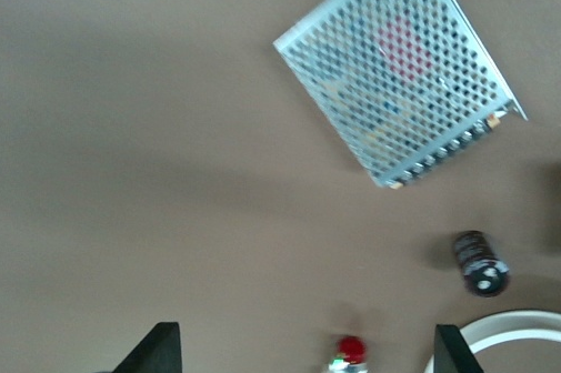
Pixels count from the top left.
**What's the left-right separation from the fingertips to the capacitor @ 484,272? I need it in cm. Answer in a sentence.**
The TCP must translate sideways to align with the capacitor @ 484,272, by 10.8 cm to the right.

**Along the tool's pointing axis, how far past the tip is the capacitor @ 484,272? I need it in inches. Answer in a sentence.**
Looking down the gripper's axis, the fingertips are behind the capacitor @ 484,272 by 4.5 in.

